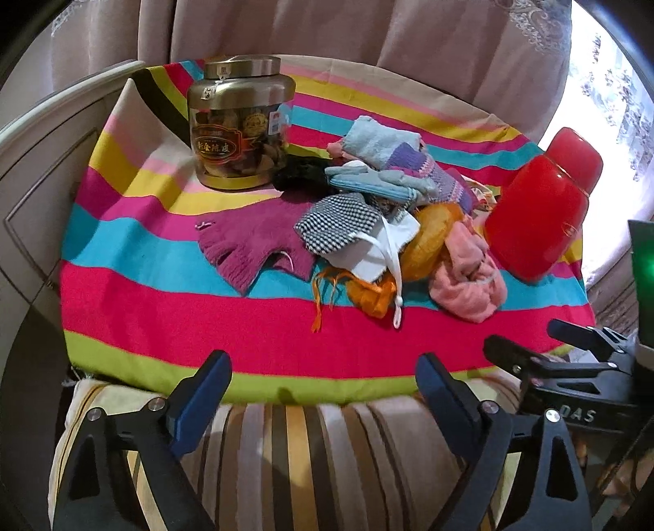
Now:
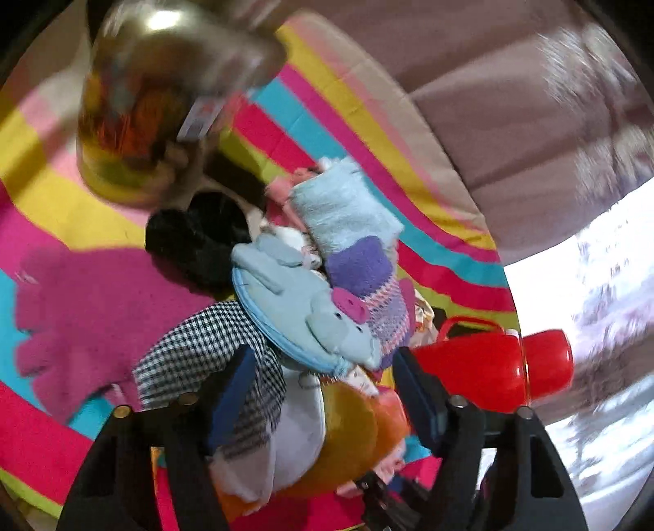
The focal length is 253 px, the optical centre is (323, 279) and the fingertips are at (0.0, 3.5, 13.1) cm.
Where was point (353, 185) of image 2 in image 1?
[371, 123]
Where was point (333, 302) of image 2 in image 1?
[391, 170]
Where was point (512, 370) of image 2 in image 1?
[554, 177]
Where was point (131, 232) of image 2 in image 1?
[261, 197]
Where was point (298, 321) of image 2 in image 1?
[374, 178]
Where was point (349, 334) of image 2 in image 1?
[406, 177]
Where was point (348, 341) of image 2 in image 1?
[408, 178]
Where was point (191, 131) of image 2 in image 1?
[273, 130]
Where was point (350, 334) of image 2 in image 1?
[406, 177]
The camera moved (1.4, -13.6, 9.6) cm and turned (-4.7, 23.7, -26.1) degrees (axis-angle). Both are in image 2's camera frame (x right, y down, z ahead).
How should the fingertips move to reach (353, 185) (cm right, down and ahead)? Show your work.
Match in image 1: (371, 123)
Lens distortion: too large to triangulate
Estimated depth ≈ 21.8 cm
Right of the camera ≈ 2.7 cm
Down from the camera ≈ -8.6 cm
Offset = (right, down, depth) − fingertips = (2.7, -8.6, 21.8) − (0.0, 3.5, 13.1) = (2.7, -12.1, 8.7) cm
Between the fingers? no
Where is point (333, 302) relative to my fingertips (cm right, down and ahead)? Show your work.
Match in image 1: (391, 170)
Lens distortion: small
Without the rotation = (391, 170) rotated by (4.7, -23.7, 26.1) degrees = (333, 170)
Parallax in y = 170 − 302 = -132 px
Pixels from centre = 170 − 279 = -109 px
Depth = (focal length × move down − pixels from centre × move ahead) ÷ parallax = (253 × (-13.6) − (-109) × 9.6) ÷ (-132) = (-3440.8 − (-1046.4)) ÷ (-132) = -2394.4 ÷ (-132) = 18.1 cm
Right of the camera = (x − centre x) × depth ÷ focal length = (333 − 323) × 18.1 ÷ 253 = 0.7 cm
Down from the camera = (y − centre y) × depth ÷ focal length = (302 − 279) × 18.1 ÷ 253 = 1.6 cm
Offset = (right, down, depth) − fingertips = (0.7, 1.6, 18.1) − (0.0, 3.5, 13.1) = (0.7, -1.9, 5.0) cm
Between the fingers? no
